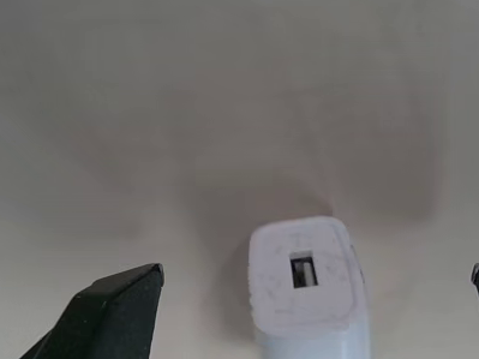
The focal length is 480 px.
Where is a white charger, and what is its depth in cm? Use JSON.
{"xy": [311, 340], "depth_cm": 8.5}
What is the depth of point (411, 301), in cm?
11.7
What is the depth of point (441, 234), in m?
0.110
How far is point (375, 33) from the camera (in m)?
0.084
